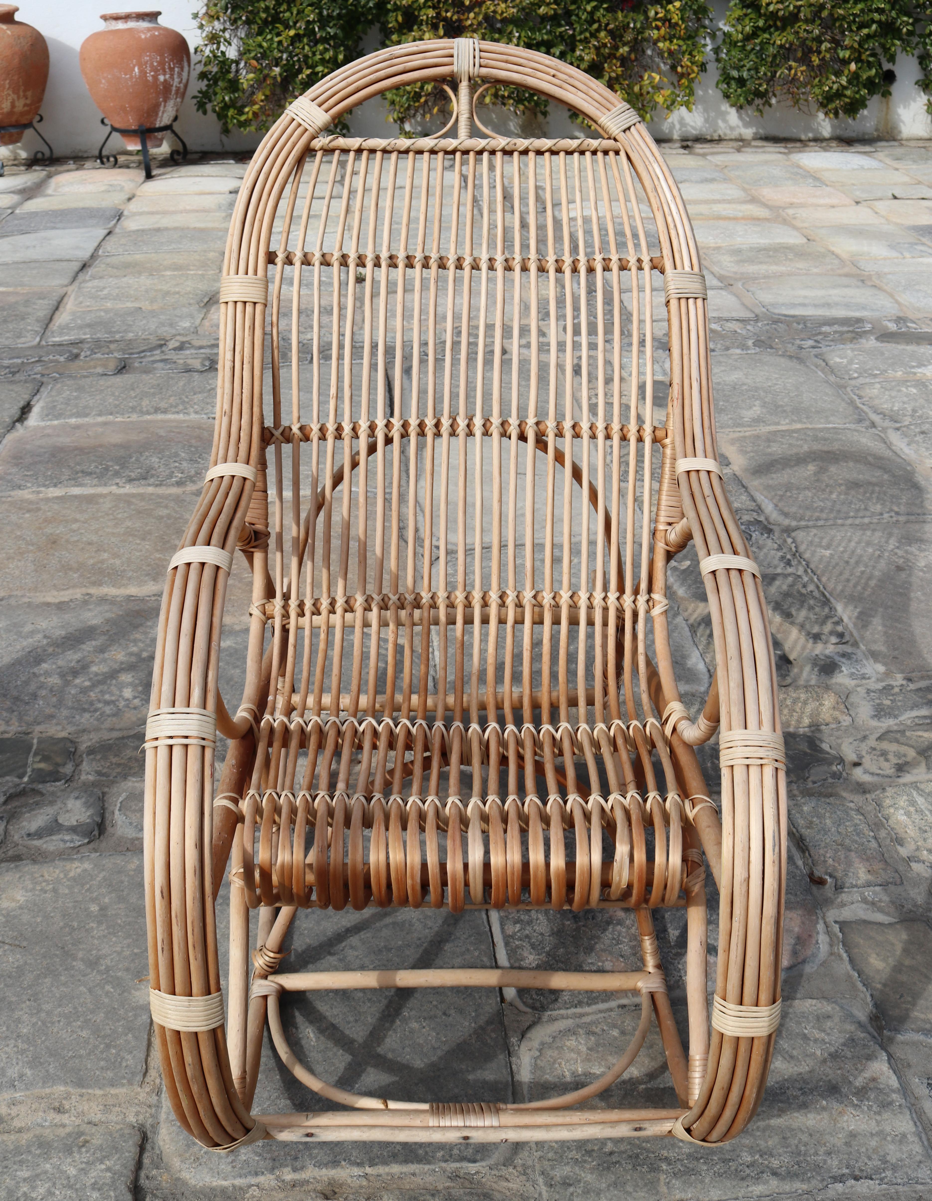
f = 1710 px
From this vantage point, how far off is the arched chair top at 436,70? In this image, the depth of the arched chair top at 436,70 is roughly 1.943 m.
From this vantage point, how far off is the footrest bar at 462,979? In this image, the depth of the footrest bar at 462,979 is roughly 1.760 m.
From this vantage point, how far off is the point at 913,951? In this image, the depth of the point at 913,951 is roughly 1.821 m.
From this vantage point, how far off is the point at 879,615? In this image, the depth of the point at 879,615 is roughly 2.330 m.
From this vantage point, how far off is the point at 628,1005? In this image, the depth of the point at 628,1005 is roughly 1.787 m.
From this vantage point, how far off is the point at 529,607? In this image, the depth of the point at 529,607 is roughly 1.900 m.
